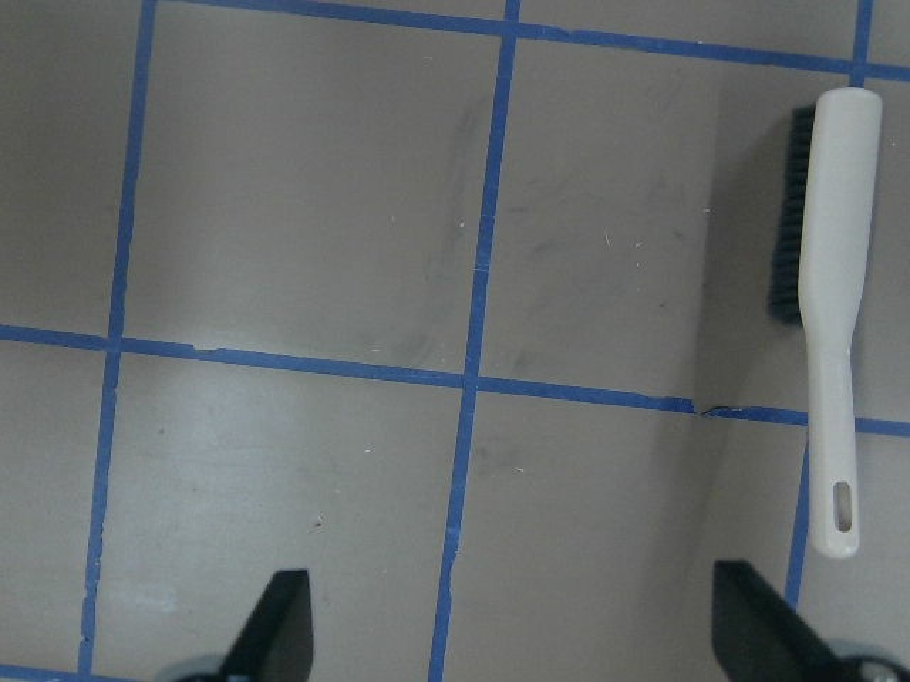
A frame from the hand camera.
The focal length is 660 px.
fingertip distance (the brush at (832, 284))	13.1 inches.
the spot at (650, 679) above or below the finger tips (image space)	Below.
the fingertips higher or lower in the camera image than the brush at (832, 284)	Lower.
